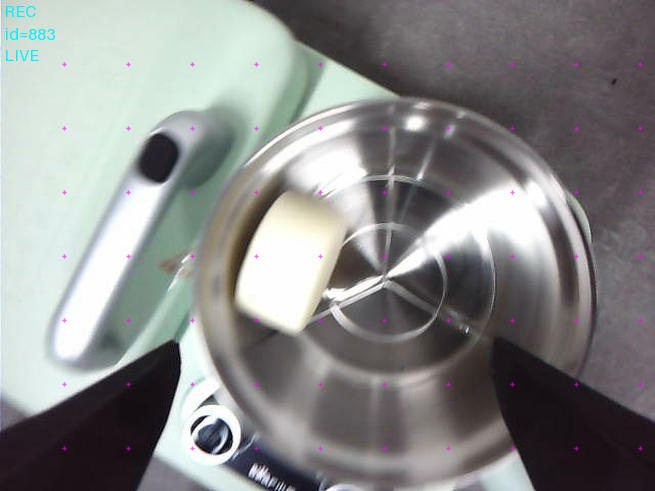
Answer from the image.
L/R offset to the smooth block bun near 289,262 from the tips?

left 0.8 in

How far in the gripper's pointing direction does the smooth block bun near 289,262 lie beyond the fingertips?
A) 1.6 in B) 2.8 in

B

